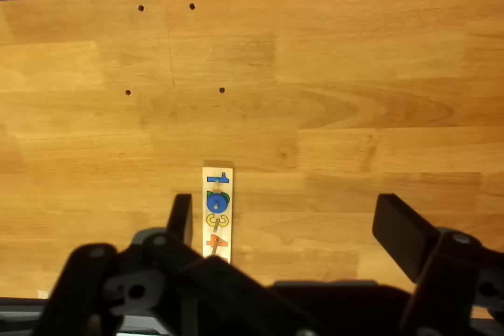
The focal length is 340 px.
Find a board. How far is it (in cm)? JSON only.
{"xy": [216, 217], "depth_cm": 63.5}
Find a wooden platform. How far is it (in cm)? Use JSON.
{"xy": [367, 106], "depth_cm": 53.8}
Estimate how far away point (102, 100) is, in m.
0.59
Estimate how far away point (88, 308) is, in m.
0.08
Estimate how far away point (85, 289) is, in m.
0.09
